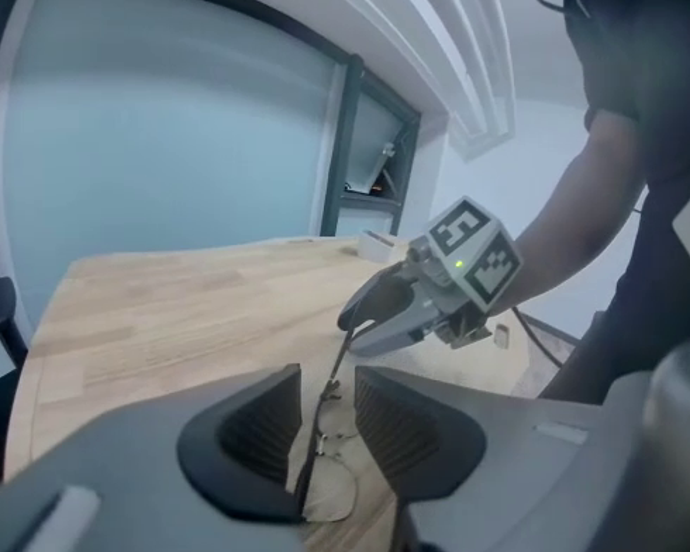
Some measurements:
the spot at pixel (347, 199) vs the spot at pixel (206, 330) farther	The spot at pixel (347, 199).
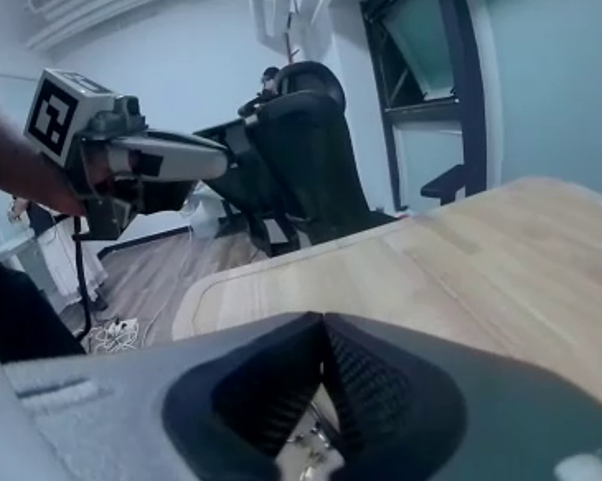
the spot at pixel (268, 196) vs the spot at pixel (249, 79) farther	The spot at pixel (249, 79).
